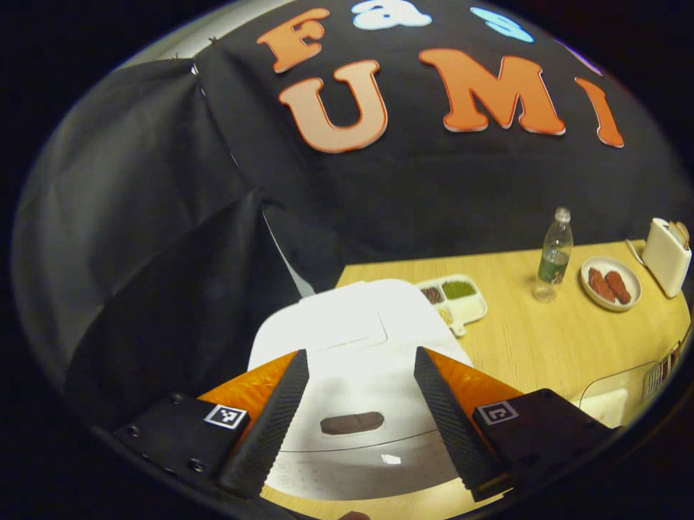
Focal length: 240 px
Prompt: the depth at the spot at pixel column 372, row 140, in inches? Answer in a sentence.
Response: The picture puts the spot at pixel column 372, row 140 at a depth of 21.6 inches.

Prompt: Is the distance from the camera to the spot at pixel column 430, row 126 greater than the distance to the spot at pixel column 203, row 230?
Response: No

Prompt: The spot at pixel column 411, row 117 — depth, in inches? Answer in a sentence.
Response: Relative to the camera, the spot at pixel column 411, row 117 sits at a depth of 18.0 inches.

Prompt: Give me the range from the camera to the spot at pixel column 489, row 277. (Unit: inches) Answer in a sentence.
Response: The spot at pixel column 489, row 277 has a depth from the camera of 19.1 inches.

